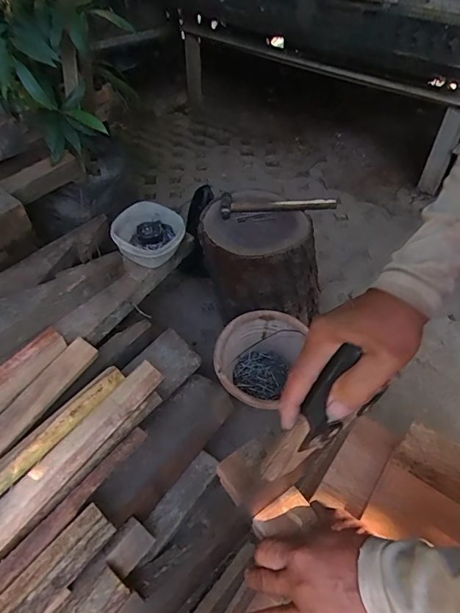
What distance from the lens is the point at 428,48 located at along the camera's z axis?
1381 mm

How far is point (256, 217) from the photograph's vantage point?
101.6 centimetres

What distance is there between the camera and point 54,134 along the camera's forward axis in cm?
111.7

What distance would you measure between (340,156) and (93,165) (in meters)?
1.09

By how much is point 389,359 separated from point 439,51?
149.5cm

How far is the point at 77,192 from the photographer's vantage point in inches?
49.71

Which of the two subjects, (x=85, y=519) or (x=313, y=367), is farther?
(x=85, y=519)

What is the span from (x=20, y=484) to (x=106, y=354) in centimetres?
34.5

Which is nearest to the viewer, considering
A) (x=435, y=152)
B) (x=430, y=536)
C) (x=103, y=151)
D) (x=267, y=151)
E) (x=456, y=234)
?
(x=456, y=234)

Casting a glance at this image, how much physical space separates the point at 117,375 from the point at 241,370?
0.37 metres

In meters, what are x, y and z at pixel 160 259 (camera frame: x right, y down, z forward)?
(-0.175, -0.119, 1.029)

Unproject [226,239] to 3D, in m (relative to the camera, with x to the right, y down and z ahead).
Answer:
(-0.008, -0.158, 0.964)

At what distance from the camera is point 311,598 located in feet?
1.15

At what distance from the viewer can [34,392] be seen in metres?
0.82

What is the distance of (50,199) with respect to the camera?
1197mm

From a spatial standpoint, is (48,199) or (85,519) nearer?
(85,519)

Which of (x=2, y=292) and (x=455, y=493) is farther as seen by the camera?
(x=2, y=292)

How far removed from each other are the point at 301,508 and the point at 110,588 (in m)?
0.46

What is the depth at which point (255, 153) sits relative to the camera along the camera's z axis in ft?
6.25

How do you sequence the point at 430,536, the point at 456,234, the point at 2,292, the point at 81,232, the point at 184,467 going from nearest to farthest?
the point at 456,234, the point at 430,536, the point at 184,467, the point at 2,292, the point at 81,232

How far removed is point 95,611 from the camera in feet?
2.18

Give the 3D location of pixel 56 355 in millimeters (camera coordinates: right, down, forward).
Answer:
(-359, 101, 845)

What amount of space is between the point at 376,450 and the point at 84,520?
1.623ft
